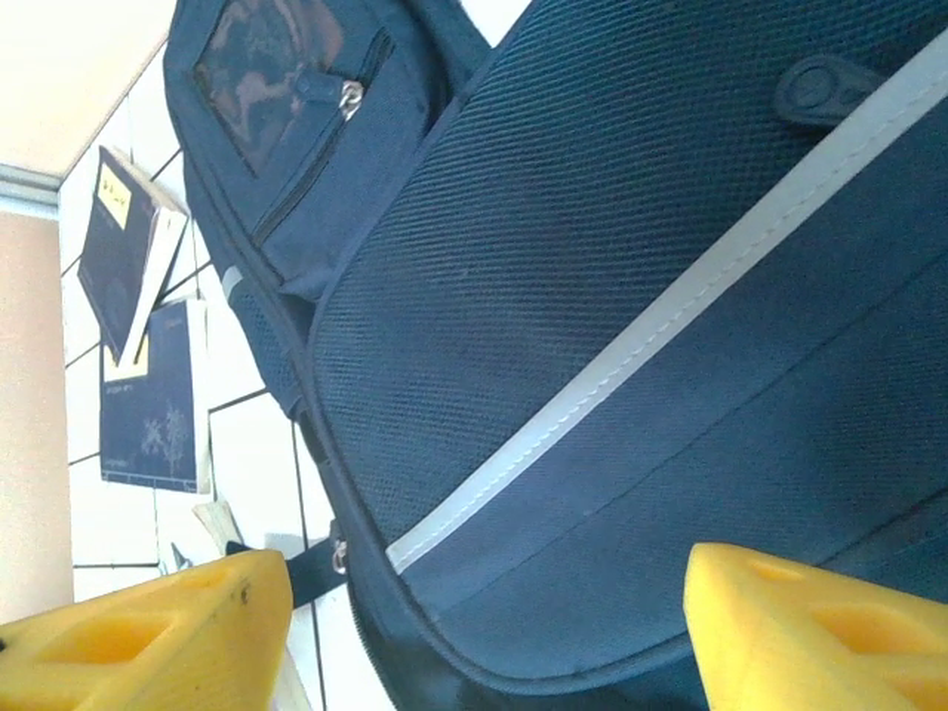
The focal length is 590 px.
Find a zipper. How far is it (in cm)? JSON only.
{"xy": [353, 89], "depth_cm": 22.3}
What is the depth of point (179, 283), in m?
0.43
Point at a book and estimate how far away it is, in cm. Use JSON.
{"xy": [137, 222], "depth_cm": 44.9}
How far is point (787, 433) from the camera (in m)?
0.12
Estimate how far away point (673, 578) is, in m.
0.14
